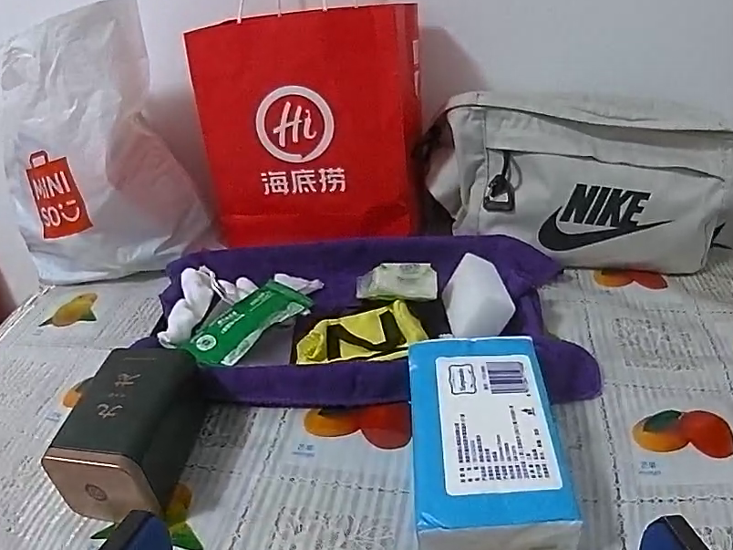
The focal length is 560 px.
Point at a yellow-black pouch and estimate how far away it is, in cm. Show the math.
Pixel: (372, 335)
Edges: (295, 357), (419, 323)
Size in pixels = sqrt((419 - 295)^2 + (357 - 323)^2) = 129 px
True size: about 10.2 cm
Depth = focal length * true size / size in pixels = 560 * 10.2 / 129 = 44.3 cm
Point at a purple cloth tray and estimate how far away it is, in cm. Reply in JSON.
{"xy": [336, 384], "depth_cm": 41.4}
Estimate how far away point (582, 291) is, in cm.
55.1
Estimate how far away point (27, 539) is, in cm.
32.3
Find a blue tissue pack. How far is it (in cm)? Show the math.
Pixel: (493, 479)
Edges: (413, 460), (562, 450)
Size in pixels = sqrt((562 - 413)^2 + (460 - 450)^2) = 149 px
True size: about 8.5 cm
Depth = focal length * true size / size in pixels = 560 * 8.5 / 149 = 31.9 cm
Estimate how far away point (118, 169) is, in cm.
51.0
